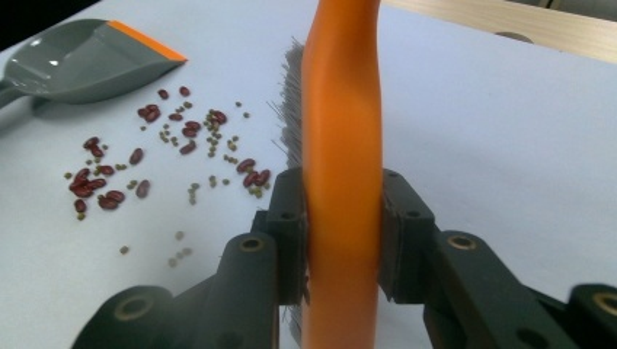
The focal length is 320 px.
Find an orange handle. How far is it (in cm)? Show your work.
Position in the image: (341, 95)
Opposite edges: (303, 174), (381, 174)
Size in pixels = 381 - 303 = 78 px
Real size: about 2.1 cm
Depth = focal length * real size / size in pixels = 320 * 2.1 / 78 = 8.6 cm
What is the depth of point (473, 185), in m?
0.220
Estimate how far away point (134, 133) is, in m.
0.302
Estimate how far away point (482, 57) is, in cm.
29.3
